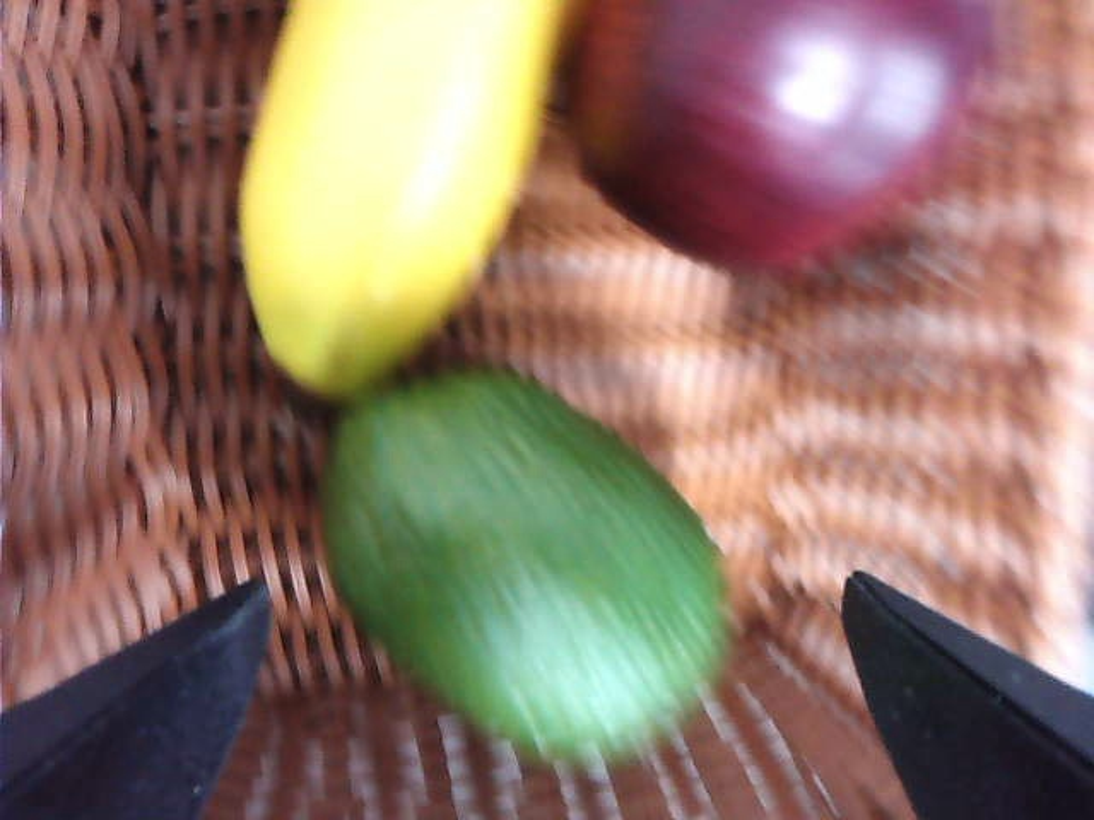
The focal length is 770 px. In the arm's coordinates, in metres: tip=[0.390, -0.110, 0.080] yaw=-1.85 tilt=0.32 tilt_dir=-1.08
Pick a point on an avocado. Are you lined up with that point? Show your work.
Avocado: at (522, 562)
Spot straight below the gripper: (566, 597)
Offset right in the picture ≈ -0.007 m
Offset up in the picture ≈ 0.007 m
Picture right, in the arm's axes = (cos(yaw), sin(yaw)) = (cos(-1.85), sin(-1.85)) = (-0.276, -0.961)
Picture up, in the arm's axes = (-sin(yaw), cos(yaw)) = (0.961, -0.276)
Move = offset right × picture right + offset up × picture up = -0.007 × (-0.276, -0.961) + 0.007 × (0.961, -0.276) = (0.009, 0.005) m
Target = tip + move = (0.390, -0.110) + (0.009, 0.005) = (0.399, -0.105) m
Length of the move = √(0.009² + 0.005²) = 0.010 m
Lined up (within 0.02 m)? 0.010 < 0.02, so yes
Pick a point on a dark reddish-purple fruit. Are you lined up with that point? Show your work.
Dark reddish-purple fruit: at (778, 111)
Spot straight below the gripper: (566, 597)
Offset right in the picture ≈ 0.029 m
Offset up in the picture ≈ 0.073 m
Picture right, in the arm's axes = (cos(yaw), sin(yaw)) = (cos(-1.85), sin(-1.85)) = (-0.276, -0.961)
Picture up, in the arm's axes = (-sin(yaw), cos(yaw)) = (0.961, -0.276)
Move = offset right × picture right + offset up × picture up = 0.029 × (-0.276, -0.961) + 0.073 × (0.961, -0.276) = (0.062, -0.048) m
Target = tip + move = (0.390, -0.110) + (0.062, -0.048) = (0.452, -0.158) m
Length of the move = √(0.062² + (-0.048)²) = 0.078 m
Lined up (within 0.02 m)? 0.078 ≥ 0.02, so no
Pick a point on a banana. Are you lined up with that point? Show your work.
Banana: at (385, 152)
Spot straight below the gripper: (566, 597)
Offset right in the picture ≈ -0.026 m
Offset up in the picture ≈ 0.069 m
Picture right, in the arm's axes = (cos(yaw), sin(yaw)) = (cos(-1.85), sin(-1.85)) = (-0.276, -0.961)
Picture up, in the arm's axes = (-sin(yaw), cos(yaw)) = (0.961, -0.276)
Move = offset right × picture right + offset up × picture up = -0.026 × (-0.276, -0.961) + 0.069 × (0.961, -0.276) = (0.073, 0.006) m
Target = tip + move = (0.390, -0.110) + (0.073, 0.006) = (0.463, -0.104) m
Length of the move = √(0.073² + 0.006²) = 0.073 m
Lined up (within 0.02 m)? 0.073 ≥ 0.02, so no
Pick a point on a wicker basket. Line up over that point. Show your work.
Wicker basket: at (853, 393)
Spot straight below the gripper: (566, 597)
Offset right in the picture ≈ 0.071 m
Offset up in the picture ≈ 0.027 m
Picture right, in the arm's axes = (cos(yaw), sin(yaw)) = (cos(-1.85), sin(-1.85)) = (-0.276, -0.961)
Picture up, in the arm's axes = (-sin(yaw), cos(yaw)) = (0.961, -0.276)
Move = offset right × picture right + offset up × picture up = 0.071 × (-0.276, -0.961) + 0.027 × (0.961, -0.276) = (0.006, -0.076) m
Target = tip + move = (0.390, -0.110) + (0.006, -0.076) = (0.396, -0.186) m
Length of the move = √(0.006² + (-0.076)²) = 0.076 m
Lined up already (within 0.02 m)? 0.076 ≥ 0.02, so no
